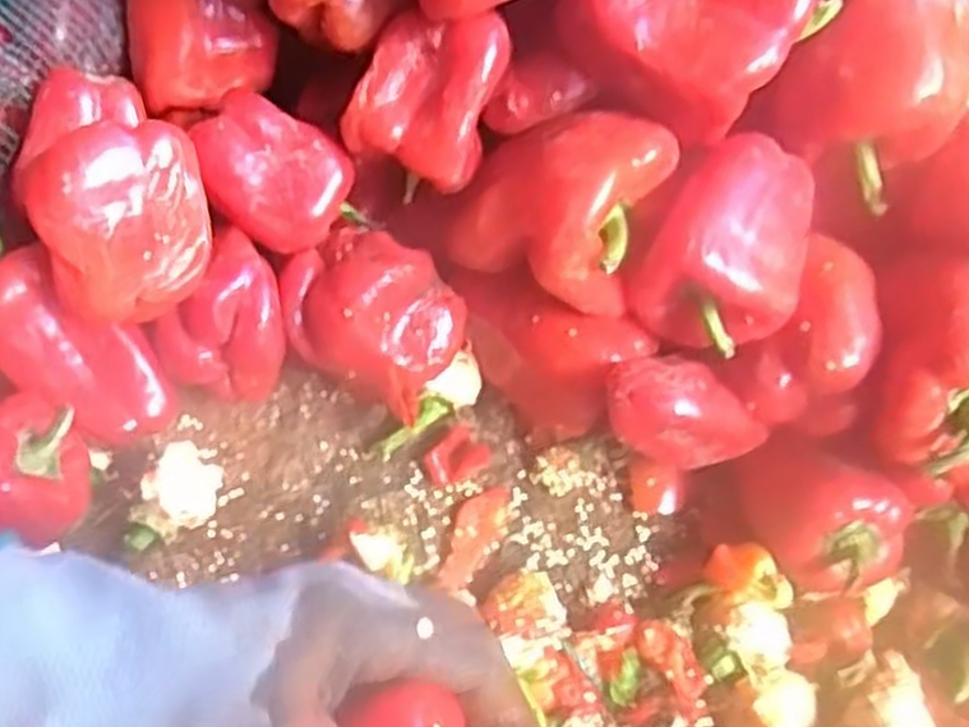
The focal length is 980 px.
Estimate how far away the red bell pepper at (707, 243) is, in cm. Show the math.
Edge pixels: (726, 138), (724, 355)
True size ≈ 9.9 cm
Size in pixels = √((726 - 724)² + (355 - 138)²) = 217 px
Depth = focal length × true size / size in pixels = 980 × 9.9 / 217 = 44.7 cm
